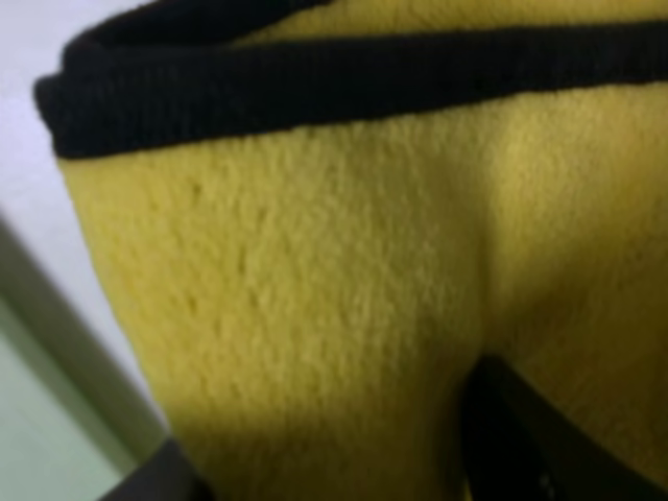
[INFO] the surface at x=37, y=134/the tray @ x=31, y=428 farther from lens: the tray @ x=31, y=428
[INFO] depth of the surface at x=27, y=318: 0.16 metres
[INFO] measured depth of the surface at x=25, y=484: 0.18 metres
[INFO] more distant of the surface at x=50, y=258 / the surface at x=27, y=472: the surface at x=27, y=472
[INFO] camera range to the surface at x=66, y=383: 0.17 metres
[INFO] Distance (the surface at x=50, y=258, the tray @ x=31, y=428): 0.05 metres
